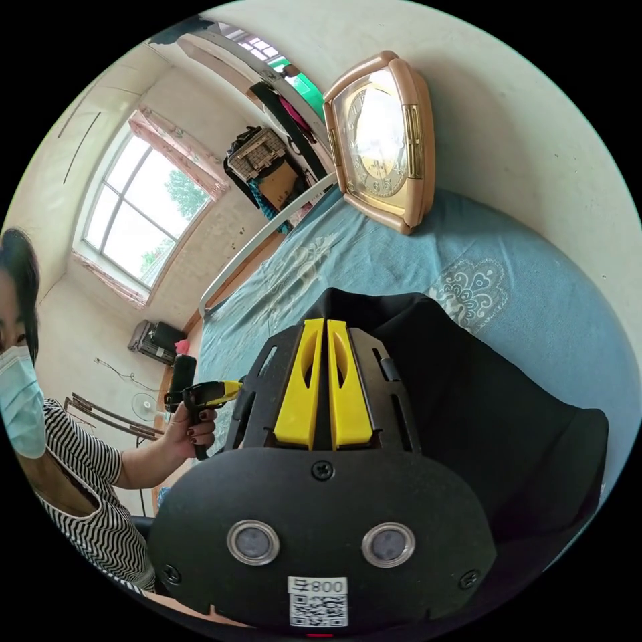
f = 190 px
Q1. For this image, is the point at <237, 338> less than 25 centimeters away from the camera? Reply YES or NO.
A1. NO.

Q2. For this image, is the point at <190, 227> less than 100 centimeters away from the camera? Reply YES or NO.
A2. NO.

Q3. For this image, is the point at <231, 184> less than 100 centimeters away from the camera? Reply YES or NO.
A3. NO.

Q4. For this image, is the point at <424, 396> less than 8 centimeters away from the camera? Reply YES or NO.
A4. NO.

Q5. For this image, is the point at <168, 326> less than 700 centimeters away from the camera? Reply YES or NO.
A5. YES.

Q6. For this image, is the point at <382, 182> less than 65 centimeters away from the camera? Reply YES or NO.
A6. YES.

